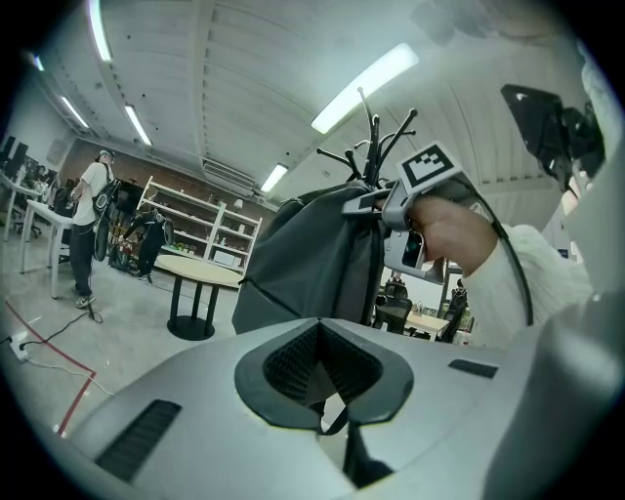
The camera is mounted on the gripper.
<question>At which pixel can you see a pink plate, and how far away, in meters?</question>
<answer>I can't spot any pink plate.</answer>
